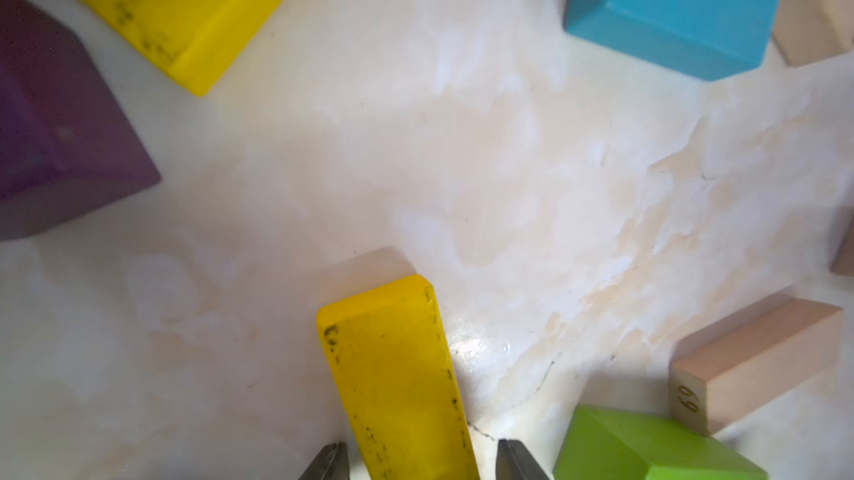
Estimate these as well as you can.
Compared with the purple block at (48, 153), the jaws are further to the right in the image.
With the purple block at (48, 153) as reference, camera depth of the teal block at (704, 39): farther.
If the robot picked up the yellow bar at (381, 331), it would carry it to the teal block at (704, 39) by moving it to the right in the frame.
